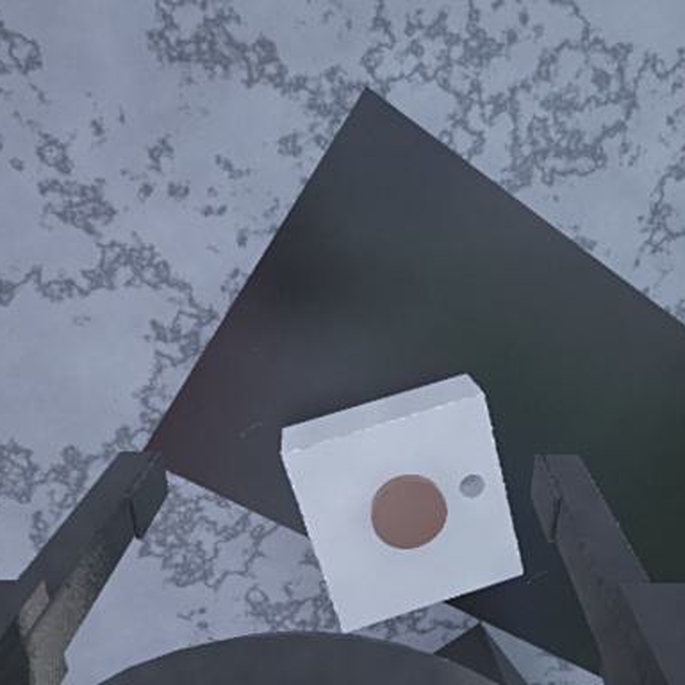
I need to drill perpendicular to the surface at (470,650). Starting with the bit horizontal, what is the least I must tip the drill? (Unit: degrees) 0
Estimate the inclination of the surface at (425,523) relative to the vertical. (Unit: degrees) 90
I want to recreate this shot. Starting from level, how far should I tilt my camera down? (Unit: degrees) 74
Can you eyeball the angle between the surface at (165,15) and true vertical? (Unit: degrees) 90
